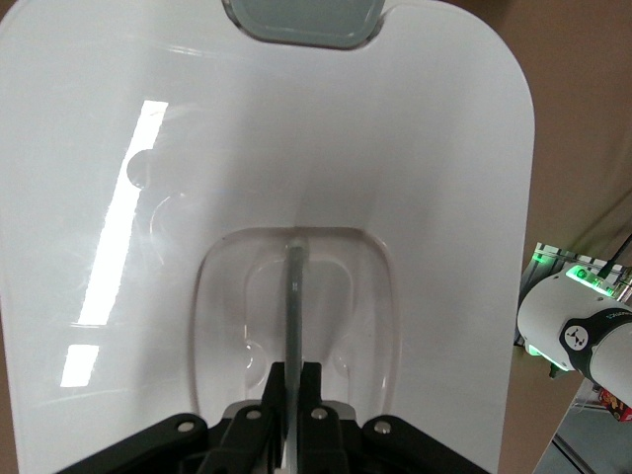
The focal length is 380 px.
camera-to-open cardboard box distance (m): not in this picture
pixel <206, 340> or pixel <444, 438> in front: pixel <206, 340>
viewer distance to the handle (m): 0.158
